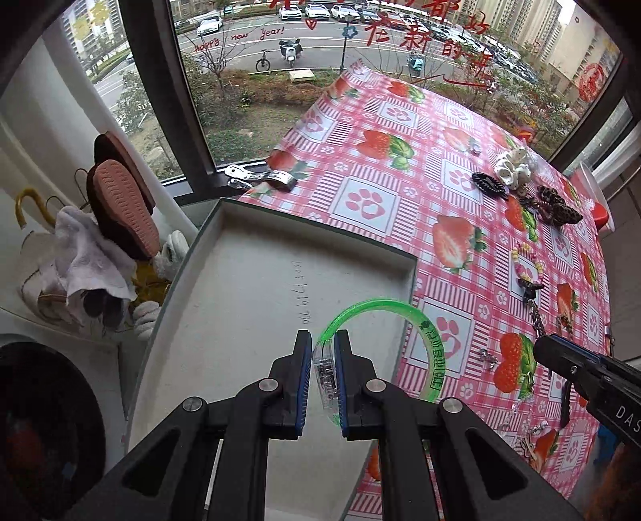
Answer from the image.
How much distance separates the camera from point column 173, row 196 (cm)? 71.3 cm
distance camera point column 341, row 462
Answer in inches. 7.1 in
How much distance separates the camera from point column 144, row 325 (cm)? 50.8 cm
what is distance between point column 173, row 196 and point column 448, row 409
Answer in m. 0.911 m
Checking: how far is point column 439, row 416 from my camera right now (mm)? 63 mm
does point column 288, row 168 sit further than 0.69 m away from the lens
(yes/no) No
